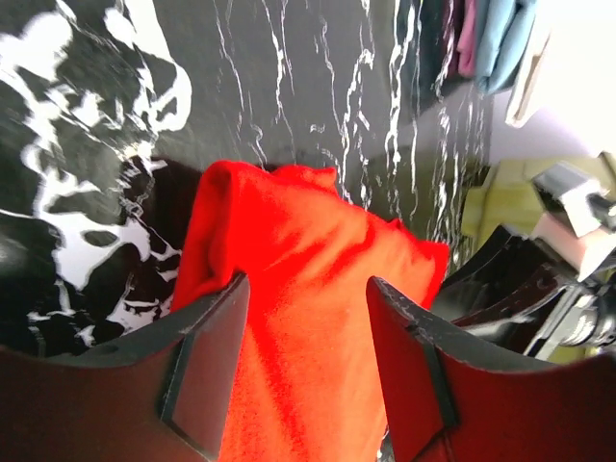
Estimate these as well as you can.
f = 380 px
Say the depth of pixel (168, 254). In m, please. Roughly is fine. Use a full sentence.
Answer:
The distance from the camera to pixel (168, 254) comes out to 0.13 meters.
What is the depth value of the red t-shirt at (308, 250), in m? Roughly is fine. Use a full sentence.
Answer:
In camera coordinates, the red t-shirt at (308, 250) has a depth of 0.16 meters.
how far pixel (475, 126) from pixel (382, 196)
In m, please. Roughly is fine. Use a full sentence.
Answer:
The direct distance between pixel (475, 126) and pixel (382, 196) works out to 0.30 meters.
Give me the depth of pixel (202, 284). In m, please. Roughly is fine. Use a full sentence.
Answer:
Pixel (202, 284) is at a depth of 0.13 meters.
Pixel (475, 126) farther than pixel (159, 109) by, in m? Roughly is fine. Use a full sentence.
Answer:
The range offset of pixel (475, 126) beyond pixel (159, 109) is 0.37 meters.
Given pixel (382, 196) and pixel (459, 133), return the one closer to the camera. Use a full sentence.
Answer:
Weighing pixel (382, 196) against pixel (459, 133) for camera distance, the nearer is pixel (382, 196).
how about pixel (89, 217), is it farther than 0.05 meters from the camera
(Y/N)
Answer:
Y
